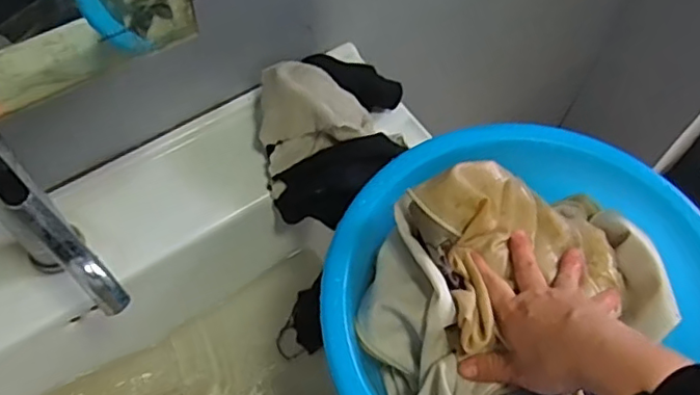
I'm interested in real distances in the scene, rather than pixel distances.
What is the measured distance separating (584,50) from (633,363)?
1.165 meters

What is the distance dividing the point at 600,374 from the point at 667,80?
124.2 centimetres

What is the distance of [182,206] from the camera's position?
2.206 ft

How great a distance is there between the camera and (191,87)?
71.1 centimetres

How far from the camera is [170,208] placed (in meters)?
0.668

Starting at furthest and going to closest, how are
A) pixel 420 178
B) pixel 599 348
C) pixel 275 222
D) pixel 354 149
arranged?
1. pixel 275 222
2. pixel 354 149
3. pixel 420 178
4. pixel 599 348

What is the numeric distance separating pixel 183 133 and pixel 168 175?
1.95 inches

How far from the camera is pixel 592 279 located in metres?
0.539

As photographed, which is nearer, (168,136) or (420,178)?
(420,178)

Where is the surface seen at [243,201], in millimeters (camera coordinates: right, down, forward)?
(-118, 4, 690)

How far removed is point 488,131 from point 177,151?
325mm

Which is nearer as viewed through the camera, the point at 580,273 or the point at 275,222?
the point at 580,273

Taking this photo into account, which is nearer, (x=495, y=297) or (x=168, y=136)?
(x=495, y=297)

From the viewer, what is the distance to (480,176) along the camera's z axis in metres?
0.512

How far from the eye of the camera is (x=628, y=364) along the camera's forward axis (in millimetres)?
388

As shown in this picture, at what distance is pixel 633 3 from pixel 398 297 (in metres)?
1.069

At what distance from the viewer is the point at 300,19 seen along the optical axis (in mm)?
732

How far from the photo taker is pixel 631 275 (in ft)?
1.788

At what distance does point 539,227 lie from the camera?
0.568 metres

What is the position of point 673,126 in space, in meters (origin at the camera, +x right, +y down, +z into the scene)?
(0.765, -0.168, 1.477)

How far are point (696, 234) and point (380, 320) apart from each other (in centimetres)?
28.5

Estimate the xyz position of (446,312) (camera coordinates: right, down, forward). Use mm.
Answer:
(74, 88, 479)

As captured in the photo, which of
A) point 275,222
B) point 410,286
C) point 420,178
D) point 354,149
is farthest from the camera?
point 275,222
